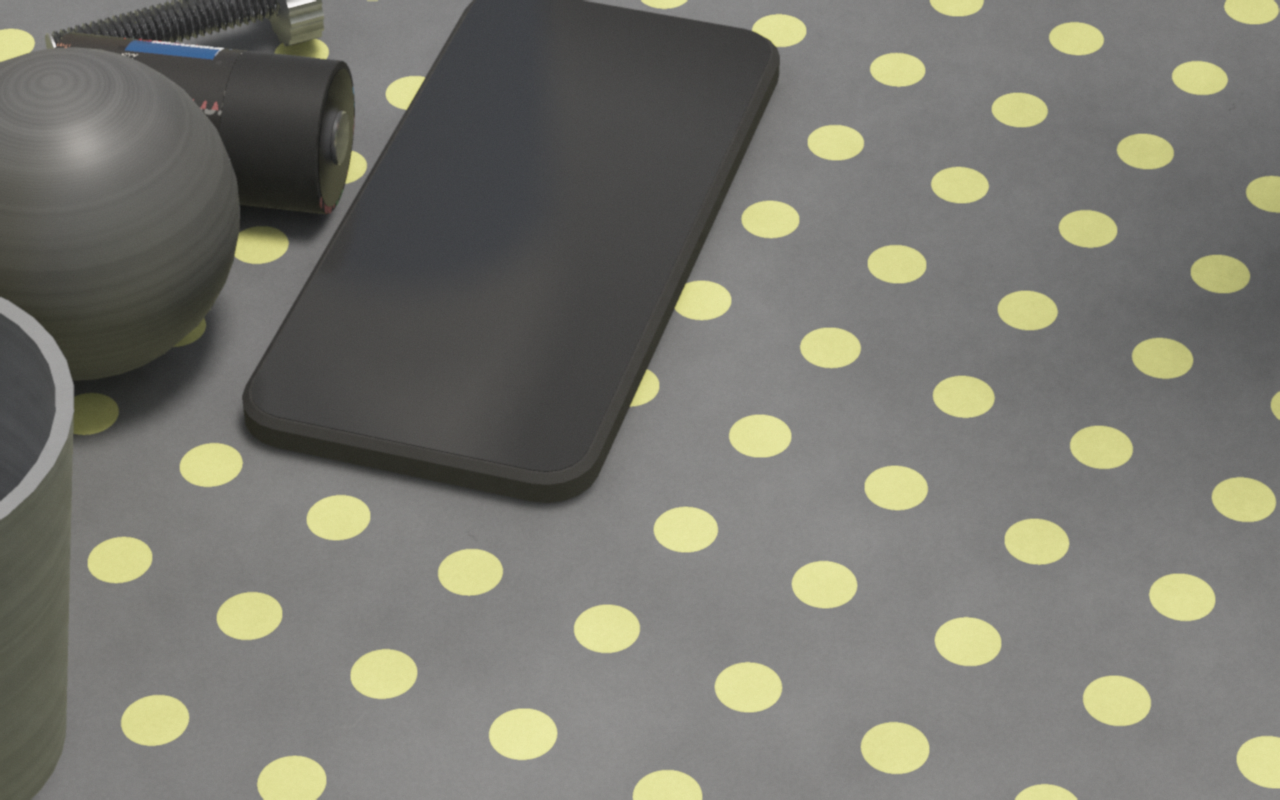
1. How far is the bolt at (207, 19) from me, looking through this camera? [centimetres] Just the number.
75.8
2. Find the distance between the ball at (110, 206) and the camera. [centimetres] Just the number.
64.5
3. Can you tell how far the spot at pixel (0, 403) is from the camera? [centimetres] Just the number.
59.5
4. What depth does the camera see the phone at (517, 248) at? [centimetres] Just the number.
70.6
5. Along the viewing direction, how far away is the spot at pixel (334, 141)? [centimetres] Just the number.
71.5
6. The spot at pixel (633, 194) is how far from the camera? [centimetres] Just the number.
71.9
